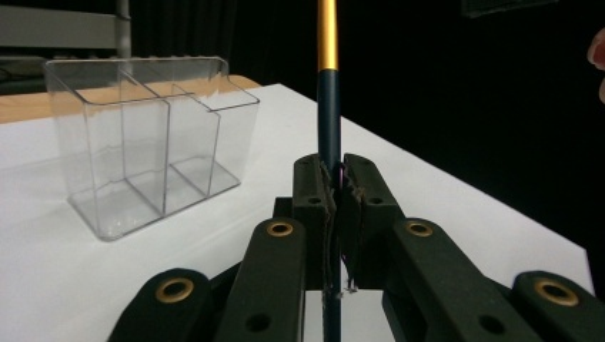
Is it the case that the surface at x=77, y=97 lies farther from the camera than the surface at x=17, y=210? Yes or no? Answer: No
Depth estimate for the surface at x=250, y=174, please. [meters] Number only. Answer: 0.316
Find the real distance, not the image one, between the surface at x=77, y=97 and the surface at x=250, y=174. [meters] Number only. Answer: 0.176
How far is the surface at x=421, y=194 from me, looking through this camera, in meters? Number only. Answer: 0.375
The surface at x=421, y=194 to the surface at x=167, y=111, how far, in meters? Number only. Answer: 0.302
